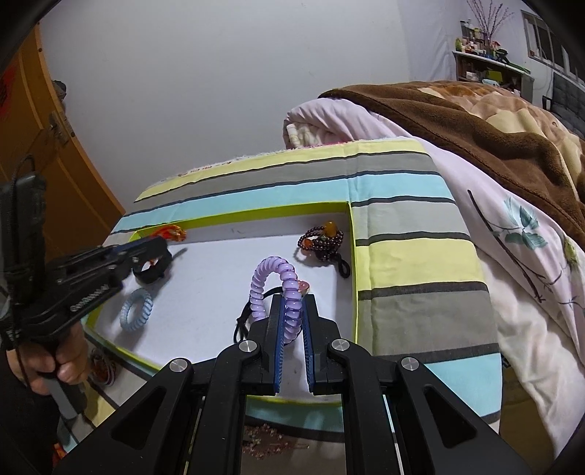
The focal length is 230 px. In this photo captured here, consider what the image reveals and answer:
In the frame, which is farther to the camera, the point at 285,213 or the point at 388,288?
the point at 285,213

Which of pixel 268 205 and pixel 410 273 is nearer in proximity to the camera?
pixel 410 273

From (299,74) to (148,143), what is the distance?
36.84 inches

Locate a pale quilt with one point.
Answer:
(512, 255)

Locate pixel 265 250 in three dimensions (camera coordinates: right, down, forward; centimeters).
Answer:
(-2.4, 0.5, 21.2)

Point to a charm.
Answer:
(304, 285)

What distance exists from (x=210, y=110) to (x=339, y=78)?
0.788 m

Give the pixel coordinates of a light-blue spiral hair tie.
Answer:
[136, 308]

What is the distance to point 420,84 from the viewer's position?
507 mm

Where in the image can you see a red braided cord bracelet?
(170, 232)

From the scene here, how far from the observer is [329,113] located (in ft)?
1.525

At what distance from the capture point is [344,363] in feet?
0.218

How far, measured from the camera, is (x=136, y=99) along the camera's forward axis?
0.793 m

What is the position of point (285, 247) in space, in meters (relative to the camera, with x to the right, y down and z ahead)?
(-0.005, 0.002, 0.208)

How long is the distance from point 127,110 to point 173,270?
1215 mm

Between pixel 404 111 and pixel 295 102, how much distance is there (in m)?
0.916

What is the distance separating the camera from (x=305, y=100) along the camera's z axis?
44.21 inches

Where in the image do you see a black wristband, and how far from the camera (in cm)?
[148,272], 21.6 cm

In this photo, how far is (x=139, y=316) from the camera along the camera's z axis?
7.39 inches

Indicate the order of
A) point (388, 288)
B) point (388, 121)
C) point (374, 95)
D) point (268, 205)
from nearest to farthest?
1. point (388, 288)
2. point (268, 205)
3. point (388, 121)
4. point (374, 95)

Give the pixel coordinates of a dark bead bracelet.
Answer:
(324, 243)

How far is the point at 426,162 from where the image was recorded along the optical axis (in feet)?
0.786

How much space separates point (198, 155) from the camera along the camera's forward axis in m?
1.161
